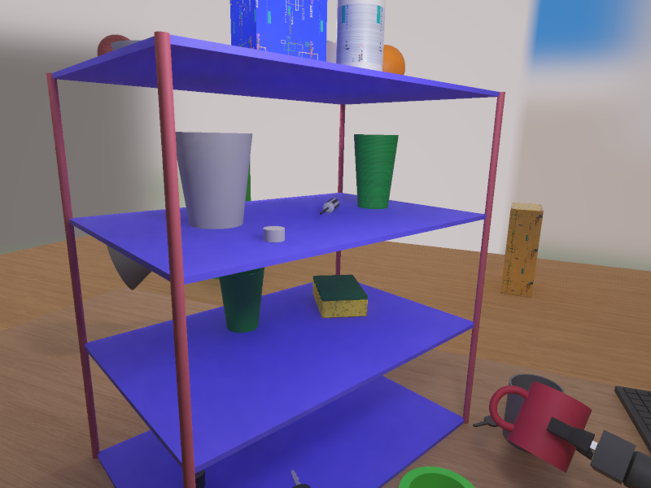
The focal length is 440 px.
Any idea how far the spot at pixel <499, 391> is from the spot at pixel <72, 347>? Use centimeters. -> ~85.2 centimetres
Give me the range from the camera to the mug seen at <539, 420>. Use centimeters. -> ~53.3 centimetres
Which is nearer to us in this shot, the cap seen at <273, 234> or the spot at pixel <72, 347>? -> the cap seen at <273, 234>
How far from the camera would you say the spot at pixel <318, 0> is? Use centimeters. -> ~42.4 centimetres
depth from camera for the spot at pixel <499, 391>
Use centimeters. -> ~57.5 centimetres
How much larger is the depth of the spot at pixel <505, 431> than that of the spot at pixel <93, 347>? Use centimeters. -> ~10.6 centimetres
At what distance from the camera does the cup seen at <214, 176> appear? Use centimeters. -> ~48.4 centimetres
